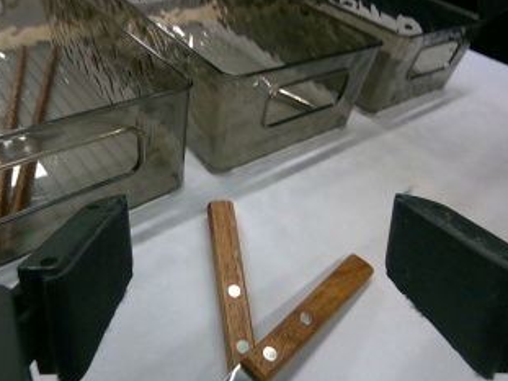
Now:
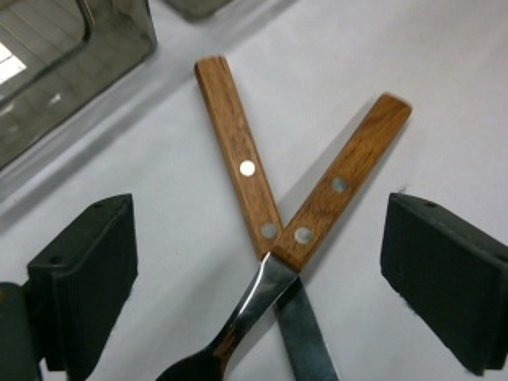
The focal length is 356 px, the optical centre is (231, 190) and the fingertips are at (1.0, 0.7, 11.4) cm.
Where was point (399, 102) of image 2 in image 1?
[364, 262]
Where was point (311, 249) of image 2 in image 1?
[275, 367]
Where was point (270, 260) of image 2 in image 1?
[240, 371]
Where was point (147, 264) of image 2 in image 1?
[130, 357]
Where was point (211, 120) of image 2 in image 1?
[212, 247]
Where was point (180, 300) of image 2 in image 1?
out of view
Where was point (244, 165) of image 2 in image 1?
[231, 288]
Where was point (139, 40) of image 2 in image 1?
[170, 177]
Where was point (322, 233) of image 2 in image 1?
[287, 355]
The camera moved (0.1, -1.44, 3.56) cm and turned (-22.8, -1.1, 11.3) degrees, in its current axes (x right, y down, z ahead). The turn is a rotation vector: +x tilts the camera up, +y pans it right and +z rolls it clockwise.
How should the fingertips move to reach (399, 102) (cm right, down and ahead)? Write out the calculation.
Match in image 1: (364, 262)
Lens distortion: small
Without the rotation = (364, 262) rotated by (22.8, 1.1, -11.3) degrees = (371, 90)
Shift in x = 371 − 399 = -28 px
Pixels from centre = 371 − 231 = 140 px
Depth = (focal length × move right − pixels from centre × move ahead) / shift = (356 × 0.1 − 140 × 3.56) / (-28) = (35.6 − 498.4) / (-28) = -462.8 / (-28) = 16.5 cm
Right of the camera = (x − centre x) × depth / focal length = (399 − 231) × 16.5 / 356 = 7.8 cm
Down from the camera = (y − centre y) × depth / focal length = (102 − 190) × 16.5 / 356 = -4.1 cm
From the fingertips = (right, down, depth) − fingertips = (7.8, -4.1, 16.5) − (1.0, 0.7, 11.4) = (6.8, -4.8, 5.1) cm
Would the fingertips close on that exact spot? no
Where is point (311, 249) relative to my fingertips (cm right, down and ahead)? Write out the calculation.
Match in image 1: (275, 367)
Lens distortion: small
Without the rotation = (275, 367) rotated by (22.8, 1.1, -11.3) degrees = (295, 203)
Shift in y = 203 − 249 = -46 px
Pixels from centre = 203 − 190 = 13 px
Depth = (focal length × move down − pixels from centre × move ahead) / shift = (356 × (-1.44) − 13 × 3.56) / (-46) = (-512.64 − 46.28) / (-46) = -558.92 / (-46) = 12.2 cm
Right of the camera = (x − centre x) × depth / focal length = (311 − 231) × 12.2 / 356 = 2.7 cm
Down from the camera = (y − centre y) × depth / focal length = (249 − 190) × 12.2 / 356 = 2.0 cm
From the fingertips = (right, down, depth) − fingertips = (2.7, 2.0, 12.2) − (1.0, 0.7, 11.4) = (1.7, 1.3, 0.8) cm
Would the fingertips close on that exact spot? maybe
